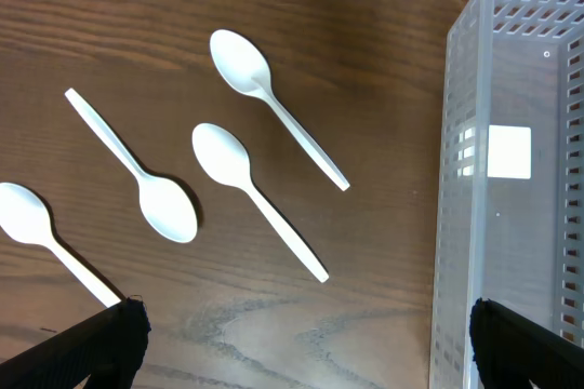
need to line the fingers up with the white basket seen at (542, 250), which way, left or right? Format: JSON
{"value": "right"}
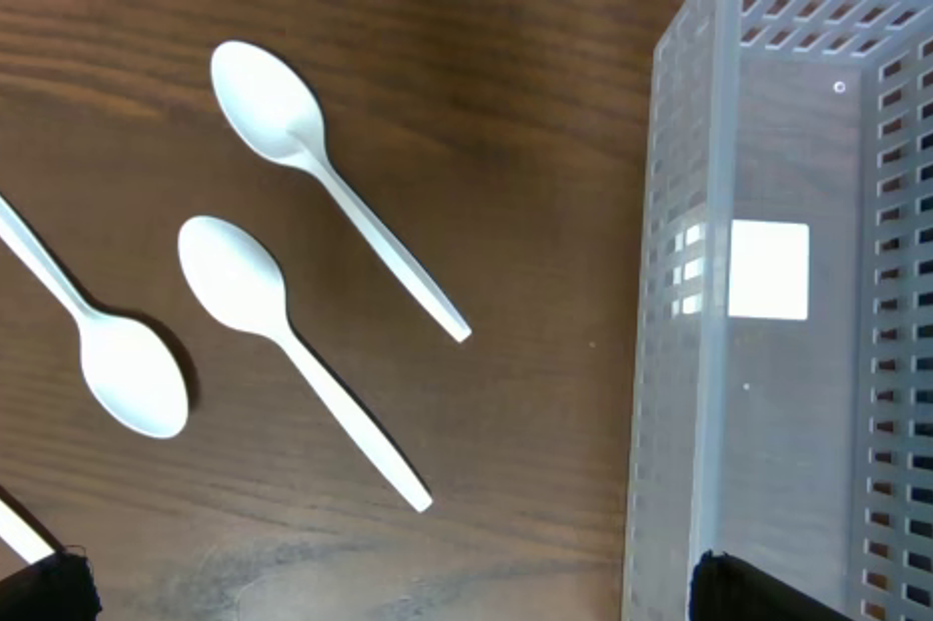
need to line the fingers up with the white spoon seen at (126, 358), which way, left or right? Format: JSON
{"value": "left"}
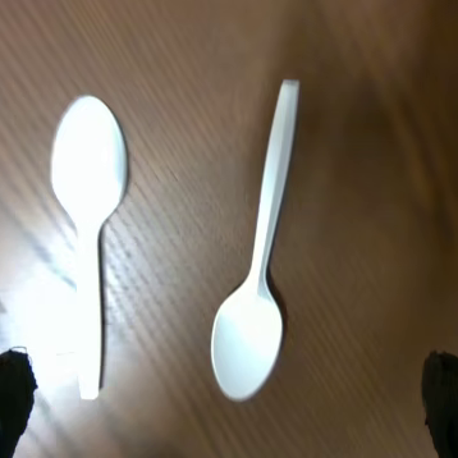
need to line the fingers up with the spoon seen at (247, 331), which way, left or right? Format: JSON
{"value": "right"}
